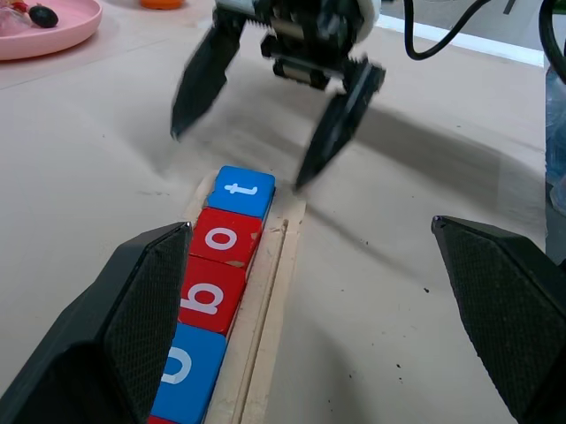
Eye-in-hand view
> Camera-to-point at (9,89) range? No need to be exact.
~10 in
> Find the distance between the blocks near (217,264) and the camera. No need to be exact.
~6 in
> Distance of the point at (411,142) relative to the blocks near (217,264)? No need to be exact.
~8 in
